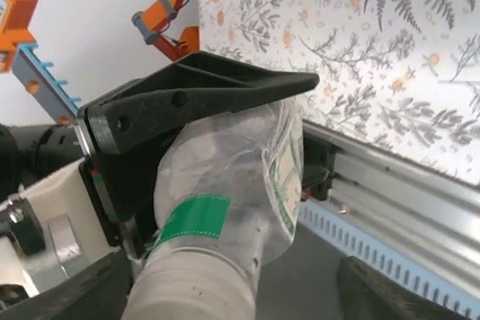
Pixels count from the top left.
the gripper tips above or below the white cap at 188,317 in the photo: above
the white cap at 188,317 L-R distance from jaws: 1.2 centimetres left
